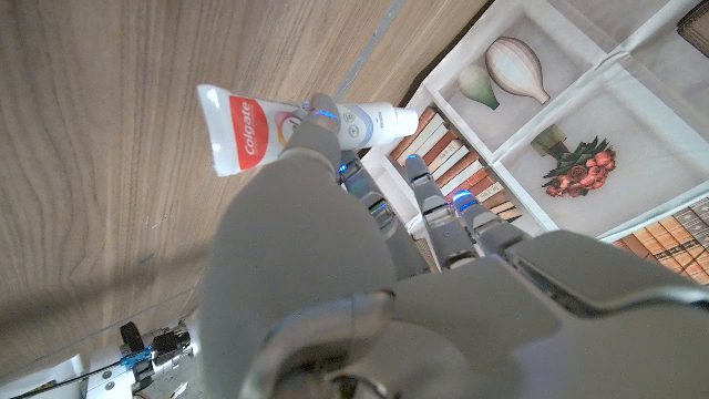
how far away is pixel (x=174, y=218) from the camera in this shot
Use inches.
roughly 14.0 in
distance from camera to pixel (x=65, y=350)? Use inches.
roughly 18.8 in
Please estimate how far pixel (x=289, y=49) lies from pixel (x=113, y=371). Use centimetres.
roughly 40.2 cm
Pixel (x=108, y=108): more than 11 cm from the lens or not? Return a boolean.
true
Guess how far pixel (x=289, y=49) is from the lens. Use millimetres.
roughly 249 mm
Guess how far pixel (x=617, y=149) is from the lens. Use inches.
roughly 14.3 in
